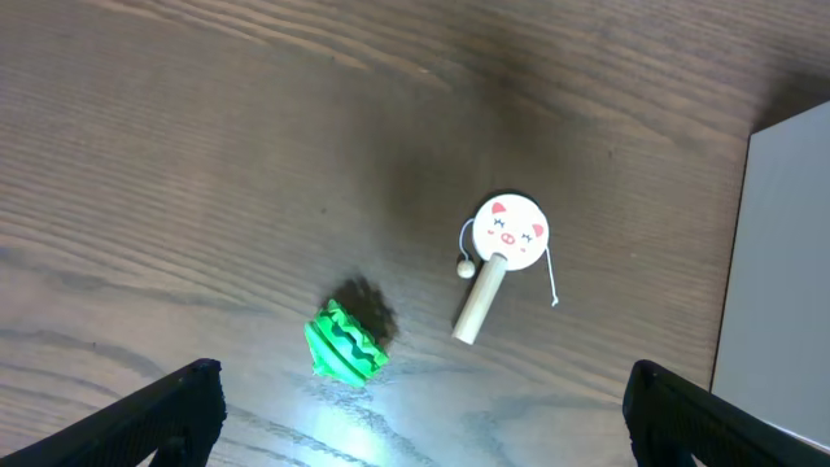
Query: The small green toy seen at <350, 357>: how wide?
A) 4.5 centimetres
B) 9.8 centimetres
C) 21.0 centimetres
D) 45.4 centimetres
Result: A
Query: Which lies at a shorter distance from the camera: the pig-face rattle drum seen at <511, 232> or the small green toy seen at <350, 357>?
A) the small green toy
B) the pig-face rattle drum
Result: A
